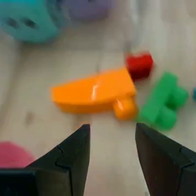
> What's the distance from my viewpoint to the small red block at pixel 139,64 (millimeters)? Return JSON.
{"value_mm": 212}
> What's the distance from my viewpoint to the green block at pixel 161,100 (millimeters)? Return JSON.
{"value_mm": 190}
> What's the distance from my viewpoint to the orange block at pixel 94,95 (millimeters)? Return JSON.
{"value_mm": 201}
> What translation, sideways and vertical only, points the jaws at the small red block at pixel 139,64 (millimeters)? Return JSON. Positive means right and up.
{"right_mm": 39, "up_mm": 23}
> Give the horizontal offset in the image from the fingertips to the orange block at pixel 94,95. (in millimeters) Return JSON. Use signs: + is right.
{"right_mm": -15}
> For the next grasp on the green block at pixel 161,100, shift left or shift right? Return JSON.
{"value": "right"}
